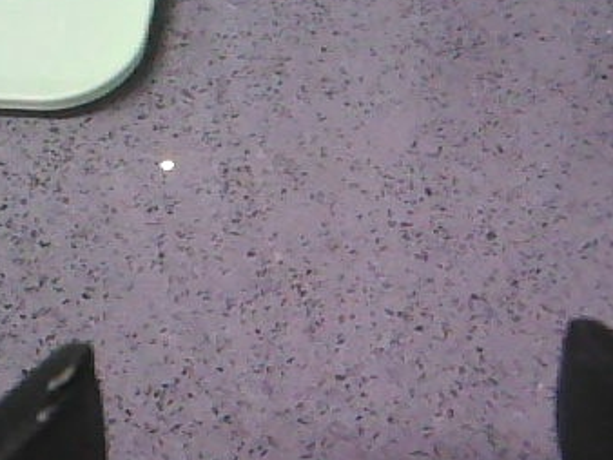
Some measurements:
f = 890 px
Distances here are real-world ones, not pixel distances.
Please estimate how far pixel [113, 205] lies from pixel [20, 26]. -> I'd say 9.3 cm.
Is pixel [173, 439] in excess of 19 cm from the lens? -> Yes
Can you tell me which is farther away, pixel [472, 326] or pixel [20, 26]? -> Looks like pixel [20, 26].
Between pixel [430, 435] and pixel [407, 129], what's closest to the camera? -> The nearer one is pixel [430, 435].
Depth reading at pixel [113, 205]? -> Roughly 31.2 cm.
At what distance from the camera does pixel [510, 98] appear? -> About 33.4 cm.
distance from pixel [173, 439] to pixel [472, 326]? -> Close to 9.9 cm.
